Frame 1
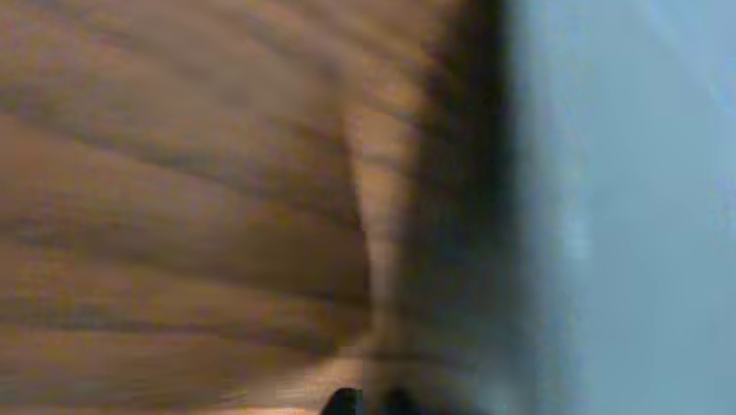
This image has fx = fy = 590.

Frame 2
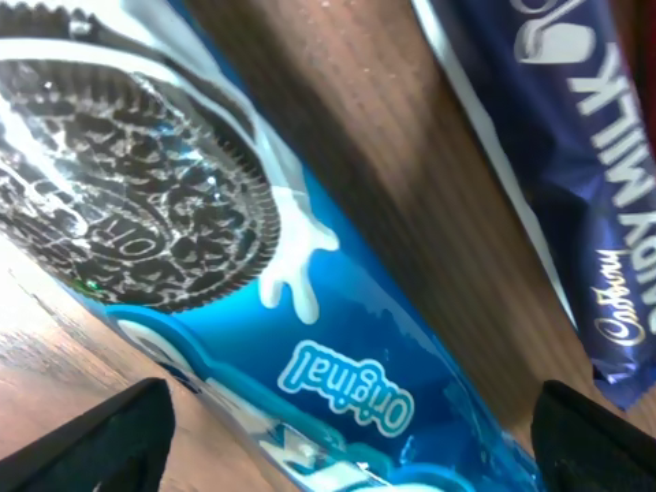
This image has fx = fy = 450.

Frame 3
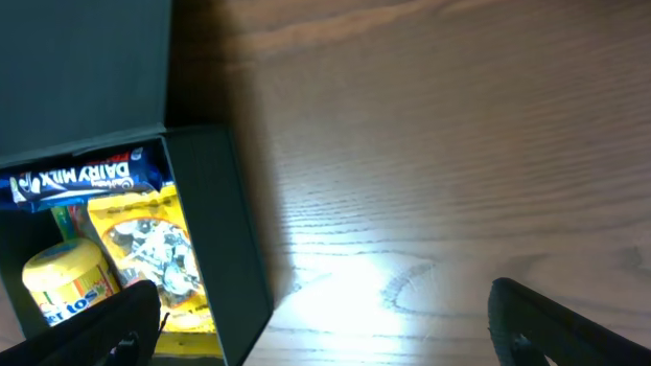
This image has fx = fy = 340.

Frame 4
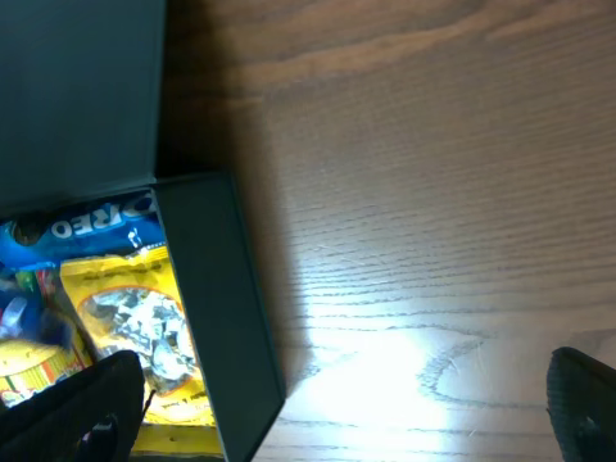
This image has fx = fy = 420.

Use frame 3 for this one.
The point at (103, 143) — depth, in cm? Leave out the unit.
21.8
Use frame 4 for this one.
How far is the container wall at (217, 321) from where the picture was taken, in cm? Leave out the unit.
25.3
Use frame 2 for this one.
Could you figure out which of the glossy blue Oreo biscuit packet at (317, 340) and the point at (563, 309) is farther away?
point at (563, 309)
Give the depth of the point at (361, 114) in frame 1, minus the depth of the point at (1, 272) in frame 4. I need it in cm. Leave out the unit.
-22.7
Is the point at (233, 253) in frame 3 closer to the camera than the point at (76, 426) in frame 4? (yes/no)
no
